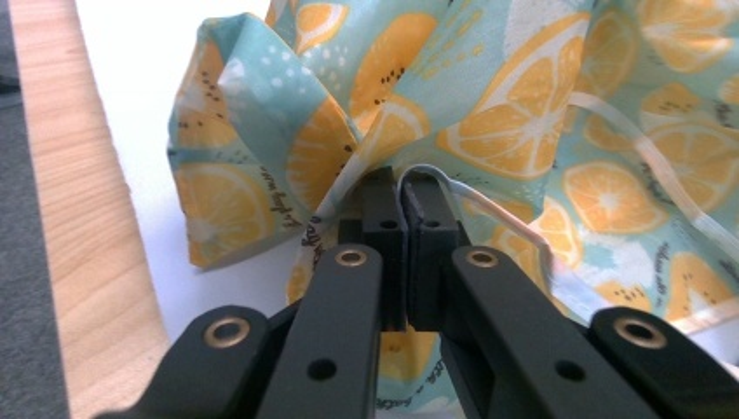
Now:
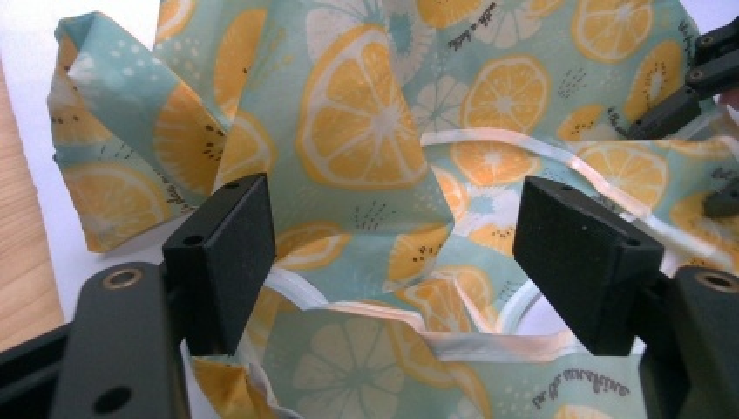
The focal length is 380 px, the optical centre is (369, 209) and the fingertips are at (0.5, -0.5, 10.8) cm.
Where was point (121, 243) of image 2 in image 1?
[220, 255]
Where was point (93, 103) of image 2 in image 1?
[236, 116]
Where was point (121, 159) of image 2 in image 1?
[234, 164]
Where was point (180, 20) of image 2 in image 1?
[331, 25]
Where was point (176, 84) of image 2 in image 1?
[324, 99]
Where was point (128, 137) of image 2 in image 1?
[263, 153]
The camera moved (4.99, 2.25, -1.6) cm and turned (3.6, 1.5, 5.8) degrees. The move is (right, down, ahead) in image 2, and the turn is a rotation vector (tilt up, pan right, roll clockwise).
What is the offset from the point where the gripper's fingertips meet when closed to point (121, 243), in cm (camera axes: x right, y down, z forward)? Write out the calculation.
In image 1: (220, 255)
Lens distortion: small
Without the rotation = (220, 255) rotated by (-3.6, -1.5, -5.8) degrees = (213, 296)
Shift in x = 213 − 121 = 92 px
Pixels from centre = 213 − 369 = -156 px
Depth = (focal length × move right − pixels from centre × move ahead) / shift = (380 × 4.99 − (-156) × (-1.6)) / 92 = (1896.2 − 249.6) / 92 = 1646.6 / 92 = 17.9 cm
Right of the camera = (x − centre x) × depth / focal length = (121 − 369) × 17.9 / 380 = -11.7 cm
Down from the camera = (y − centre y) × depth / focal length = (243 − 209) × 17.9 / 380 = 1.6 cm
From the fingertips = (right, down, depth) − fingertips = (-11.7, 1.6, 17.9) − (0.5, -0.5, 10.8) = (-12.2, 2.1, 7.1) cm
If I closed now, would that point be between the fingertips? no
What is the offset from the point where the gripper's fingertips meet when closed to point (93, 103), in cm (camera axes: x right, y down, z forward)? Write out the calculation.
In image 1: (236, 116)
Lens distortion: small
Without the rotation = (236, 116) rotated by (-3.6, -1.5, -5.8) degrees = (219, 154)
Shift in x = 219 − 93 = 126 px
Pixels from centre = 219 − 369 = -150 px
Depth = (focal length × move right − pixels from centre × move ahead) / shift = (380 × 4.99 − (-150) × (-1.6)) / 126 = (1896.2 − 240) / 126 = 1656.2 / 126 = 13.1 cm
Right of the camera = (x − centre x) × depth / focal length = (93 − 369) × 13.1 / 380 = -9.5 cm
Down from the camera = (y − centre y) × depth / focal length = (103 − 209) × 13.1 / 380 = -3.7 cm
From the fingertips = (right, down, depth) − fingertips = (-9.5, -3.7, 13.1) − (0.5, -0.5, 10.8) = (-10.0, -3.2, 2.3) cm
If I closed now, would that point be between the fingertips? no
